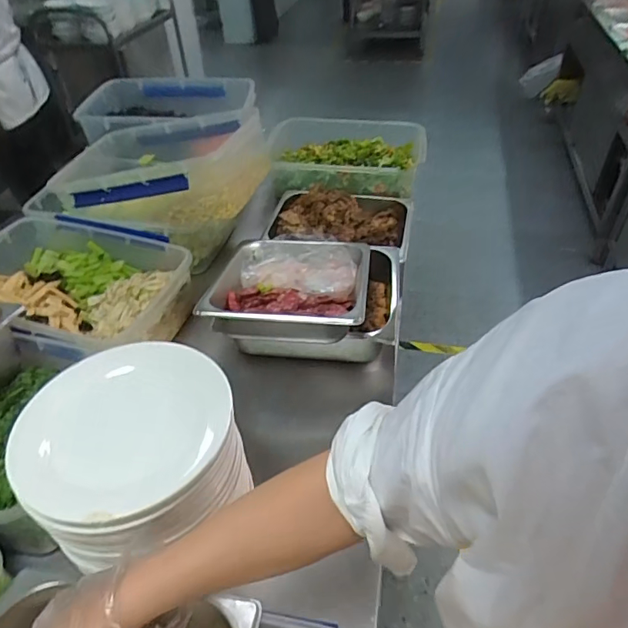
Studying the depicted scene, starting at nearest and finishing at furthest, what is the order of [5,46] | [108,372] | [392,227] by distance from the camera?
[108,372] < [392,227] < [5,46]

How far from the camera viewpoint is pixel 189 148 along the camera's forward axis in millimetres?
1228

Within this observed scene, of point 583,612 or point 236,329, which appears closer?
point 583,612

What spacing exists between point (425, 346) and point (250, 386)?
1171 mm

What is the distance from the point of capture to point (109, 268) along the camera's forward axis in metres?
1.11

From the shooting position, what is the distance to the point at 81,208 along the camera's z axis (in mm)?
1093

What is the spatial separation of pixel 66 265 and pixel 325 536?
3.139ft

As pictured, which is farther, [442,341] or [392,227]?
[442,341]

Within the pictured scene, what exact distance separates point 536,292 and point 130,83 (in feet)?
6.07

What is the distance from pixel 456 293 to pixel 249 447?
1.50m

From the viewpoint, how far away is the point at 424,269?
2.23 m

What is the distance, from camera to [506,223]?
2248mm

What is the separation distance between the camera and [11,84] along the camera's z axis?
1.88 meters

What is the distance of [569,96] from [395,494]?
2.46 m

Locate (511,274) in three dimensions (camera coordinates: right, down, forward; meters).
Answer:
(0.883, -0.177, 2.242)

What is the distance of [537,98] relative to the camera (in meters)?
2.30

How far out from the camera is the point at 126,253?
1.09m

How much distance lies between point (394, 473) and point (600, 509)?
15.2 centimetres

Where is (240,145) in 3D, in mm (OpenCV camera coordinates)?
(-144, -330, 980)

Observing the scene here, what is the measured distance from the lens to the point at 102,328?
3.308 feet

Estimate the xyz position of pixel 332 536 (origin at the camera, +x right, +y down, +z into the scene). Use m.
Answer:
(0.016, 0.191, 0.431)

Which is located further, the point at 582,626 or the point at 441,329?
the point at 441,329

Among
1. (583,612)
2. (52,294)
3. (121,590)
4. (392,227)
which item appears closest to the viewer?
(583,612)
